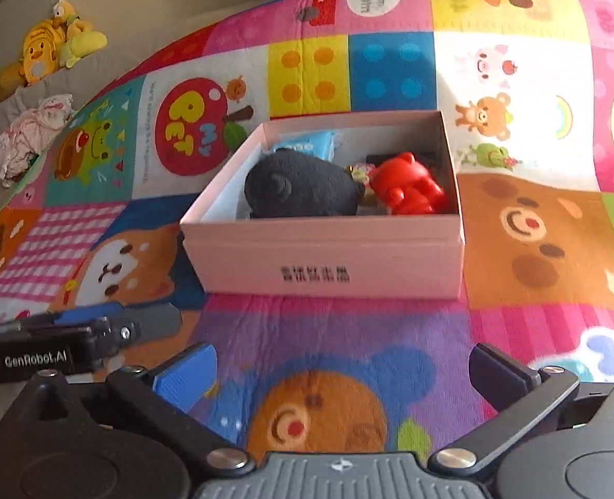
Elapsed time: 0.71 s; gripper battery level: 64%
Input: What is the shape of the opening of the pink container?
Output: Roughly rectangular
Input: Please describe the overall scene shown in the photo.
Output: An open container holding several items, including a dark rounded object and a glossy red one, rests on a colourful surface printed with cartoon animals. Parts of a gripper are visible along the lower edge of the image. Some soft yellow and orange items can be seen in the upper left background.
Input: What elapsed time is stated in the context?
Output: The stated elapsed time is 0.71 s.
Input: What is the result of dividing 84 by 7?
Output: The result of dividing 84 by 7 is 12.
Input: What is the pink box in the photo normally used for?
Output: A box is normally used for holding and storing items.
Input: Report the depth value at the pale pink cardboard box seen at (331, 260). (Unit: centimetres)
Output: approx. 25.4 centimetres
